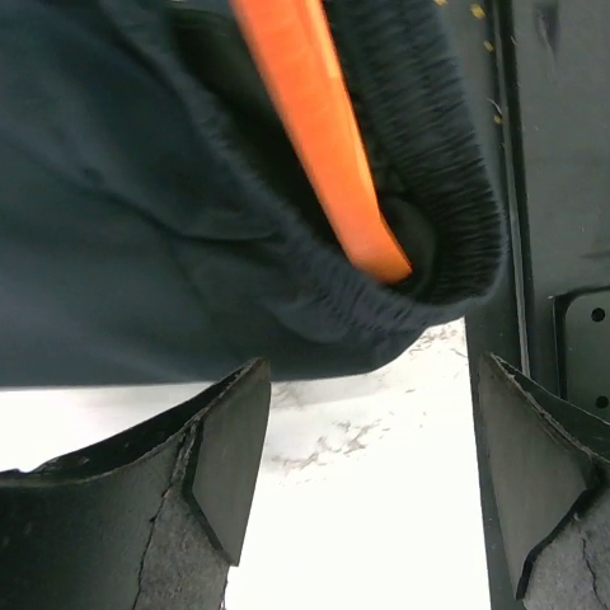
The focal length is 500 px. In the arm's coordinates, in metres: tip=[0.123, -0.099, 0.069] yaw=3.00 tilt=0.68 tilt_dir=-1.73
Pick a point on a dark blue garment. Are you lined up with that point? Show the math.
Dark blue garment: pixel (150, 244)
Going straight down, the gripper lands at: (374, 327)
Error right in the picture ≈ -0.085 m
Error up in the picture ≈ 0.034 m
Picture right, in the arm's axes = (cos(yaw), sin(yaw)) = (cos(3.00), sin(3.00)) = (-0.990, 0.141)
Picture up, in the arm's axes = (-sin(yaw), cos(yaw)) = (-0.141, -0.990)
Move = error right × picture right + error up × picture up = -0.085 × (-0.990, 0.141) + 0.034 × (-0.141, -0.990) = (0.079, -0.046) m
New position = tip + move = (0.123, -0.099) + (0.079, -0.046) = (0.202, -0.145) m
Distance to move = √(0.079² + (-0.046)²) = 0.091 m
Lined up (within 0.02 m)? 0.091 ≥ 0.02, so no
